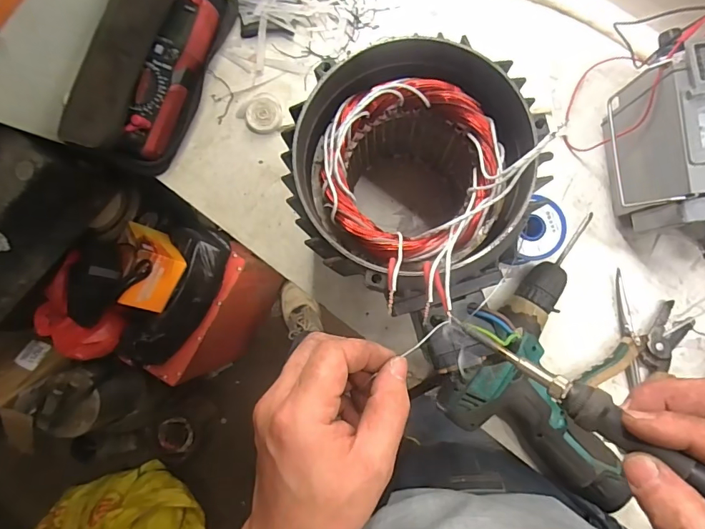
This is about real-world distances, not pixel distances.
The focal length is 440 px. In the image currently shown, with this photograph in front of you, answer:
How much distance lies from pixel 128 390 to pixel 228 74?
2.704 feet

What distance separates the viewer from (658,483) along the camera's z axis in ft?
0.643

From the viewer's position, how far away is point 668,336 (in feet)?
1.516

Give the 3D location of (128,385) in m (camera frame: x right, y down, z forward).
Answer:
(-0.525, 0.284, 1.027)

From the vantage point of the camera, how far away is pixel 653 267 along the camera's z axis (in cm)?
47.7

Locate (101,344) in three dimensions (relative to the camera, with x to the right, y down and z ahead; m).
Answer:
(-0.449, 0.144, 0.785)

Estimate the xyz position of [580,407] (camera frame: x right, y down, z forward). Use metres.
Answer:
(0.117, 0.074, 0.225)

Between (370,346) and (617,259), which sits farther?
(617,259)

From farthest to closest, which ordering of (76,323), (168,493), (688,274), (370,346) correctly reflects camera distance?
(168,493)
(76,323)
(688,274)
(370,346)

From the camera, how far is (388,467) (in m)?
0.231

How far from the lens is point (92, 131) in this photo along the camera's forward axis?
1.484ft

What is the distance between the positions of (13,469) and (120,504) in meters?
0.369

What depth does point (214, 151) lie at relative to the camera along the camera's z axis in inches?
20.24

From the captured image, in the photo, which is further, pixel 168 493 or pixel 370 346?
pixel 168 493

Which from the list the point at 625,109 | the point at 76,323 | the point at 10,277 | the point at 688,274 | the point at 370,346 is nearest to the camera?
the point at 370,346

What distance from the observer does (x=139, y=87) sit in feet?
1.572

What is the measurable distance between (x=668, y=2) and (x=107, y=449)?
1.321 metres

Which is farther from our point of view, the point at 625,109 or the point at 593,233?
the point at 593,233

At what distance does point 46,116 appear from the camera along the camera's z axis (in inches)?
21.15

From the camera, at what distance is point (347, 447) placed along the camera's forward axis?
0.229 meters

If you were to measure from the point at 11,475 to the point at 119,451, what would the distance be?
1.469 ft

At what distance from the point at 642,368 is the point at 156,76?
1.998 ft

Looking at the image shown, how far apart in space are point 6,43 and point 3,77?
0.118 feet
